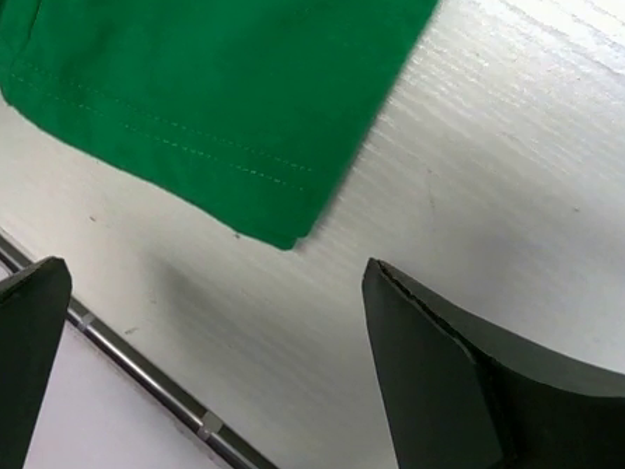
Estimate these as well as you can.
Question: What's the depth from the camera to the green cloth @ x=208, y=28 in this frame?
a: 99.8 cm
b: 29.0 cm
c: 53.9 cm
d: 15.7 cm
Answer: d: 15.7 cm

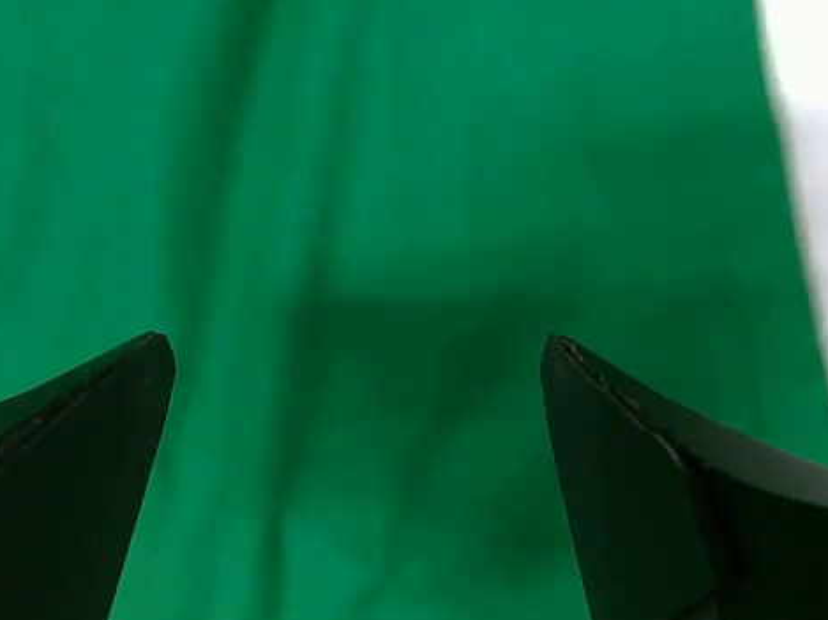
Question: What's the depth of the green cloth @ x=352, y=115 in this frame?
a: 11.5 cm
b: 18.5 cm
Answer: b: 18.5 cm

